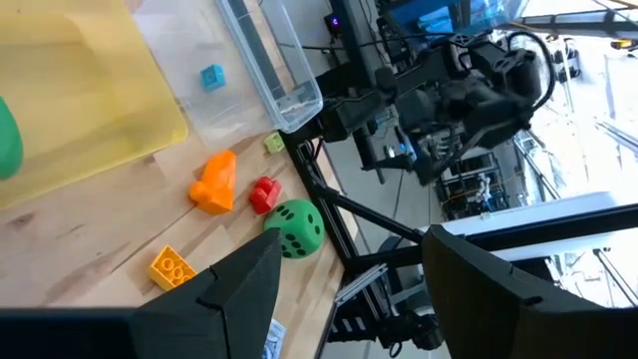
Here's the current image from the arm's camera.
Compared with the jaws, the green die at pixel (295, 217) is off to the left.
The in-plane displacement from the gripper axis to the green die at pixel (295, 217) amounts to 0.055 m left and 0.183 m down.
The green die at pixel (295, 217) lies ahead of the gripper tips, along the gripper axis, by 0.388 m.
